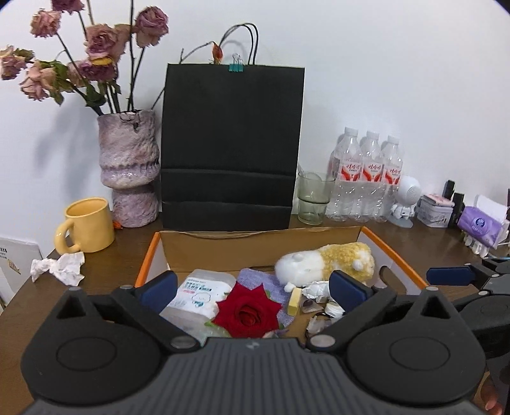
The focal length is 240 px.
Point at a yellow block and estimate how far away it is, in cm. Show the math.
Location: (295, 302)
Edges: (291, 316), (298, 287)
Size in the image = √((298 − 291)² + (316 − 287)²) = 30 px
Actual size ≈ 3.7 cm
Depth = focal length × actual size / size in the image = 240 × 3.7 / 30 = 29.6 cm
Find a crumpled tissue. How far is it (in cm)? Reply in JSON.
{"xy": [61, 267], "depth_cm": 28.7}
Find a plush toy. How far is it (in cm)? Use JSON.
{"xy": [322, 263], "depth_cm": 30.9}
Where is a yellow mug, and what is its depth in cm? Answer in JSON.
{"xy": [88, 225], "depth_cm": 34.5}
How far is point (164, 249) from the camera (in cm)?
32.9
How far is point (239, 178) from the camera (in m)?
0.435
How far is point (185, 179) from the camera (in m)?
0.428
